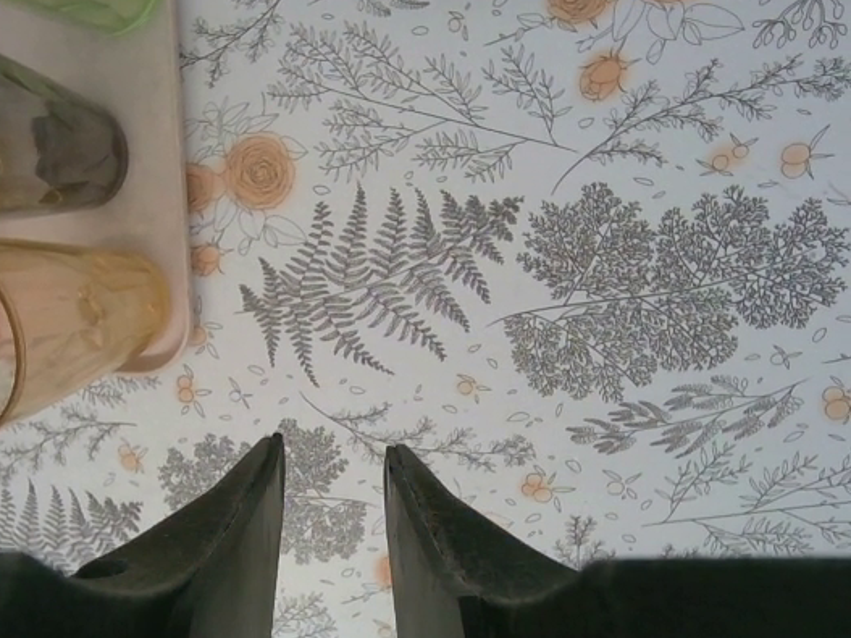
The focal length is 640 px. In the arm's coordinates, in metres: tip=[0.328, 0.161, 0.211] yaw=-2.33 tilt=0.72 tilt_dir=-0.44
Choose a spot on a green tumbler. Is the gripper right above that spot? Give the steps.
Green tumbler: pixel (113, 12)
Spot straight below the gripper: (435, 340)
Gap right in the image ≈ -0.159 m
Gap up in the image ≈ 0.162 m
Image right, in the arm's axes = (cos(yaw), sin(yaw)) = (cos(-2.33), sin(-2.33)) = (-0.688, -0.725)
Image up, in the arm's axes = (-sin(yaw), cos(yaw)) = (0.725, -0.688)
Move = gap right * image right + gap up * image up = -0.159 * (-0.688, -0.725) + 0.162 * (0.725, -0.688) = (0.227, 0.004) m
Target = tip + move = (0.328, 0.161) + (0.227, 0.004) = (0.555, 0.165) m
Length of the move = sqrt(0.227^2 + 0.004^2) = 0.227 m
Lined up (within 0.02 m)? 0.227 >= 0.02, so no
